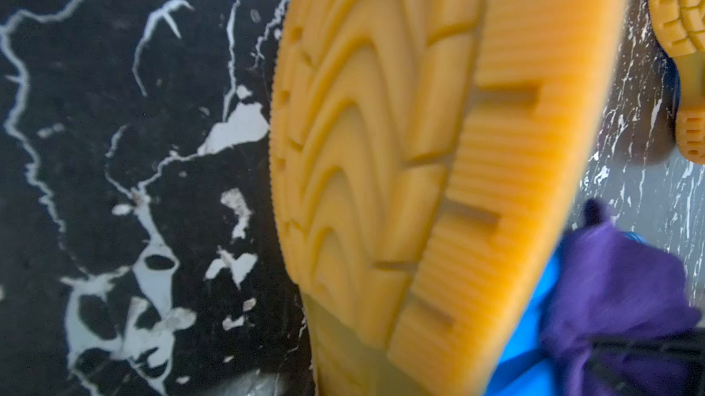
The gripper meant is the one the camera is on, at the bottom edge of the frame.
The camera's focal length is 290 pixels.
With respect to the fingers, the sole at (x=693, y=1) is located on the right.
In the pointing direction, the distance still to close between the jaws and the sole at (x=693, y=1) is 189 mm.
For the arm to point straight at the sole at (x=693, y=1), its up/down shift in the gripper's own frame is 128 mm up.
